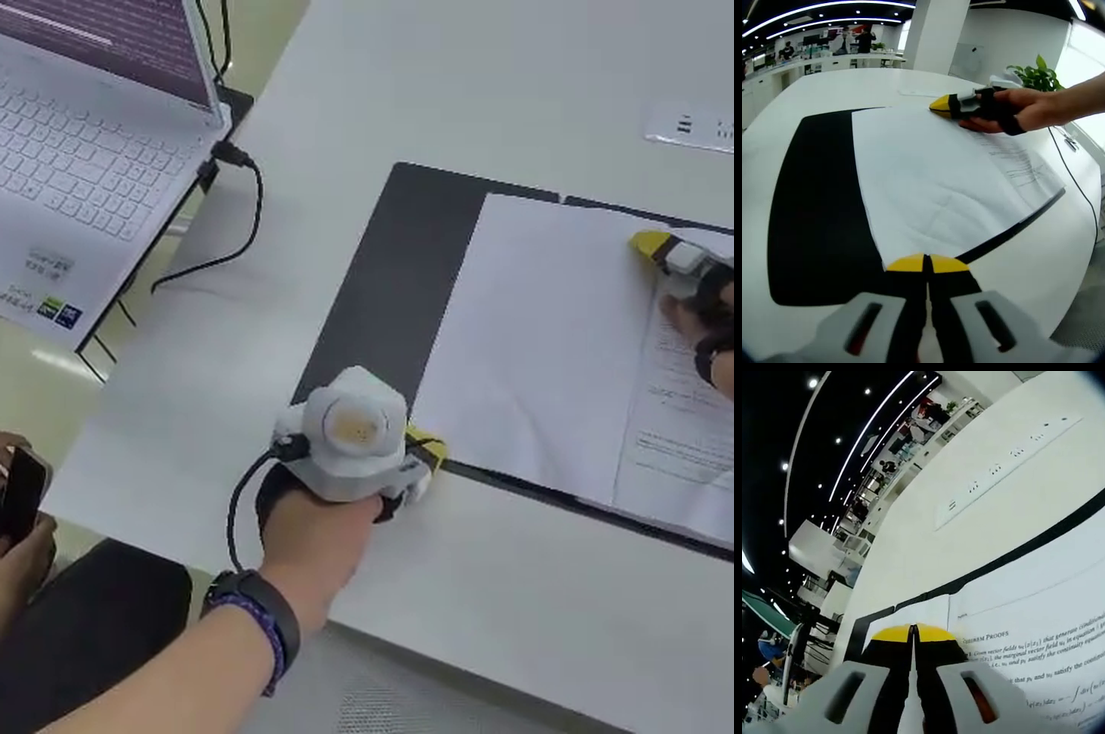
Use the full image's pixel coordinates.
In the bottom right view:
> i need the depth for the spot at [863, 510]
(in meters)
4.62 metres
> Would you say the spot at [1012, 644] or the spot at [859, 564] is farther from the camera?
The spot at [859, 564]
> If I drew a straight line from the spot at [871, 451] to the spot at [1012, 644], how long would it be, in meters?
6.38 metres
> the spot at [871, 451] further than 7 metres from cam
Nope
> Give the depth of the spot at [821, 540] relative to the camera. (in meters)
3.83 metres
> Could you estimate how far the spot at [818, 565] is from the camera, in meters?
3.59 metres
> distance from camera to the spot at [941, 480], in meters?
0.34 metres
